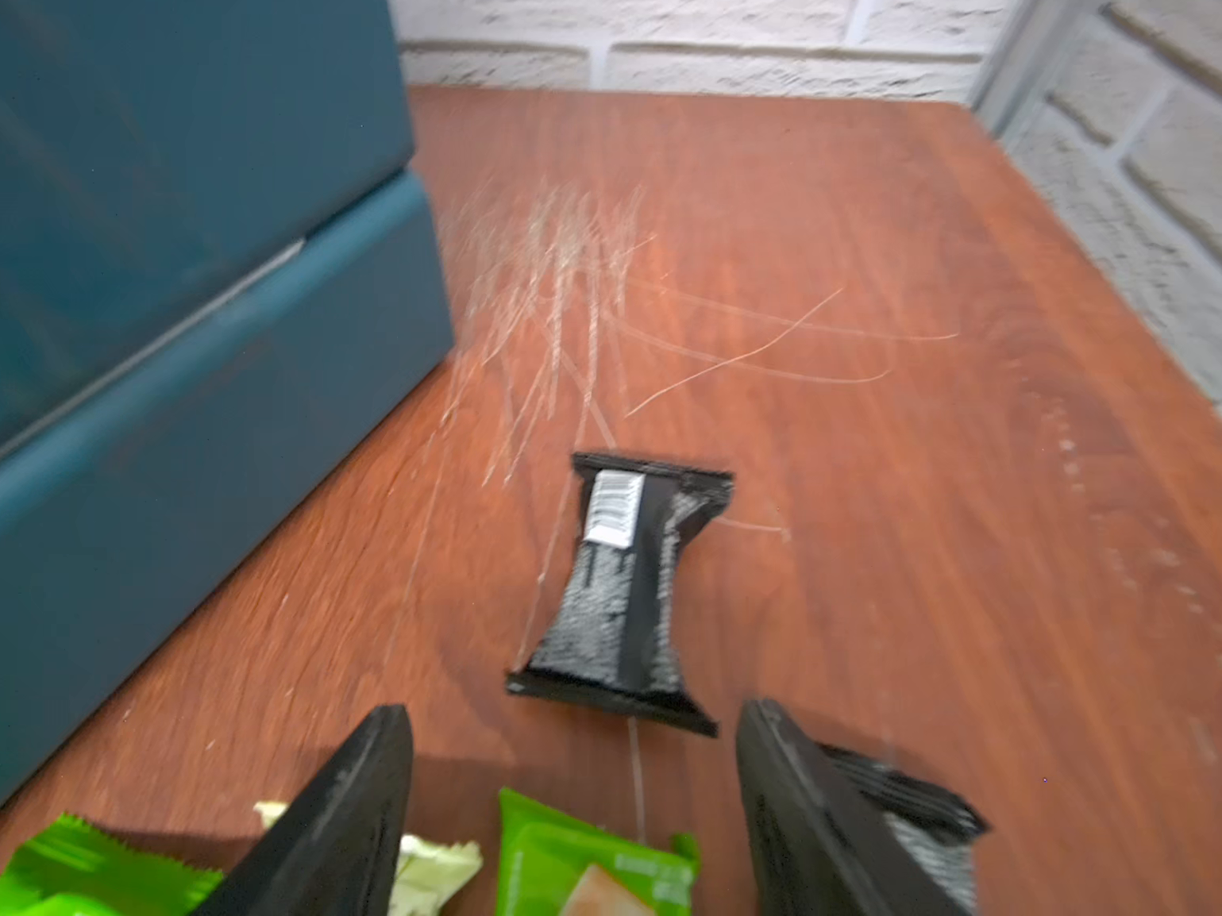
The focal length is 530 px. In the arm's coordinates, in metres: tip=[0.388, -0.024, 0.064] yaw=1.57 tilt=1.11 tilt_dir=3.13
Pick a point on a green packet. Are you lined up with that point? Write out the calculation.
Green packet: at (587, 853)
Going straight down, the gripper lands at: (580, 776)
Error right in the picture ≈ 0.001 m
Error up in the picture ≈ -0.015 m
Picture right, in the arm's axes = (cos(yaw), sin(yaw)) = (cos(1.57), sin(1.57)) = (0.001, 1.000)
Picture up, in the arm's axes = (-sin(yaw), cos(yaw)) = (-1.000, 0.001)
Move = error right × picture right + error up × picture up = 0.001 × (0.001, 1.000) + (-0.015) × (-1.000, 0.001) = (0.015, 0.001) m
Goal = tip + move = (0.388, -0.024) + (0.015, 0.001) = (0.403, -0.023) m
Distance to move = √(0.015² + 0.001²) = 0.015 m
Lined up (within 0.02 m)? 0.015 < 0.02, so yes
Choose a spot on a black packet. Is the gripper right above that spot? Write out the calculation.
Black packet: at (621, 590)
Going straight down, the gripper lands at: (580, 776)
Error right in the picture ≈ 0.009 m
Error up in the picture ≈ 0.035 m
Picture right, in the arm's axes = (cos(yaw), sin(yaw)) = (cos(1.57), sin(1.57)) = (0.001, 1.000)
Picture up, in the arm's axes = (-sin(yaw), cos(yaw)) = (-1.000, 0.001)
Move = error right × picture right + error up × picture up = 0.009 × (0.001, 1.000) + 0.035 × (-1.000, 0.001) = (-0.035, 0.009) m
Goal = tip + move = (0.388, -0.024) + (-0.035, 0.009) = (0.353, -0.015) m
Distance to move = √((-0.035)² + 0.009²) = 0.036 m
Lined up (within 0.02 m)? 0.036 ≥ 0.02, so no
